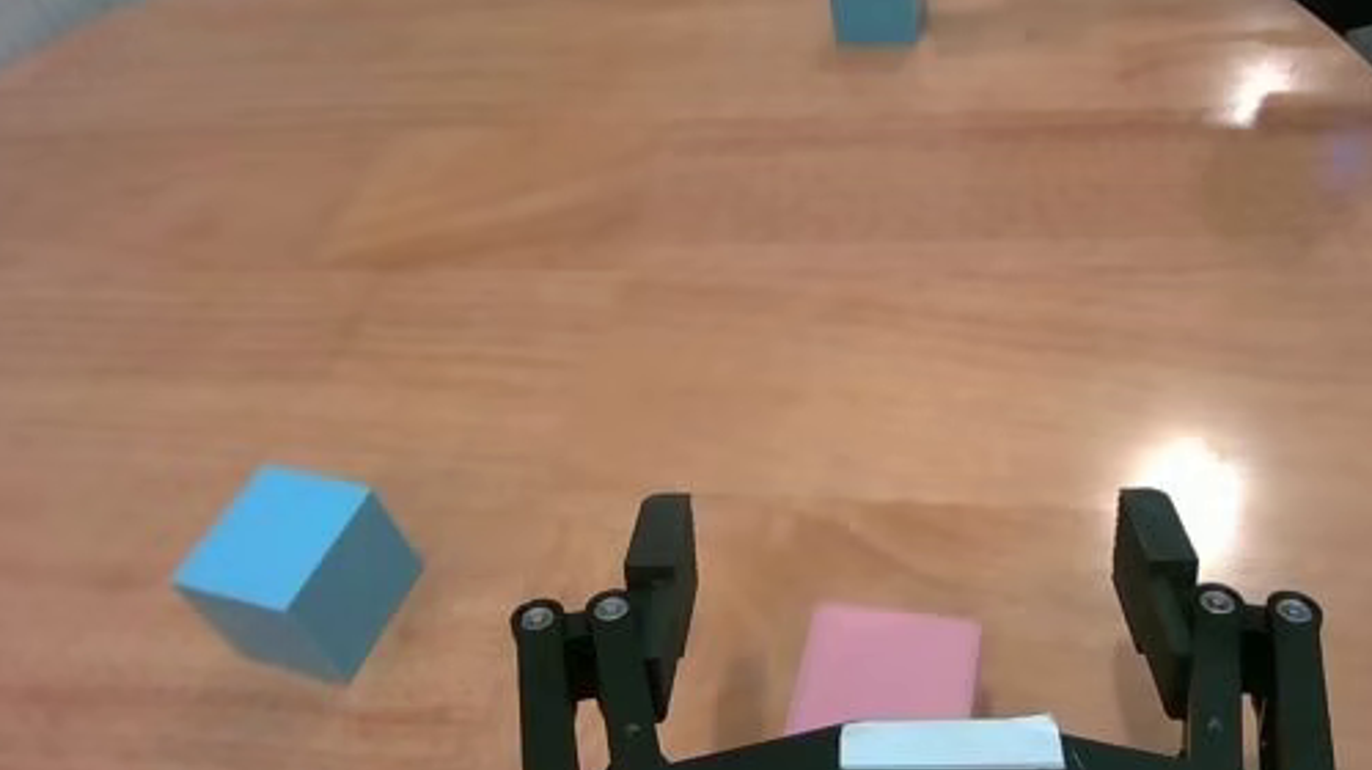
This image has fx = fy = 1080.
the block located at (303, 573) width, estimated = 1.7 inches
